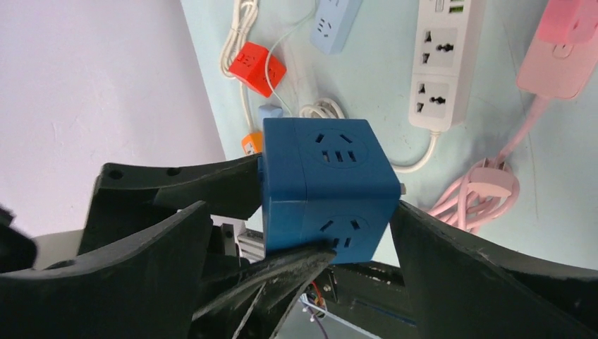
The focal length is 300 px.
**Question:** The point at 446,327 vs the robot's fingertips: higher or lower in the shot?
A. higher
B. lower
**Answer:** B. lower

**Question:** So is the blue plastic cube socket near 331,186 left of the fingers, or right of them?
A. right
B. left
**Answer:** A. right

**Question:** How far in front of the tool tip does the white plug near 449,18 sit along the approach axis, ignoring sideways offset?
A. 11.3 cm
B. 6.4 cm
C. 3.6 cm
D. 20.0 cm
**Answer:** D. 20.0 cm

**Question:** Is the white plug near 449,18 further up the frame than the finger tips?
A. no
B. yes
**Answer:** B. yes

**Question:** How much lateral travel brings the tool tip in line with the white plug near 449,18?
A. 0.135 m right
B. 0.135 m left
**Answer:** A. 0.135 m right

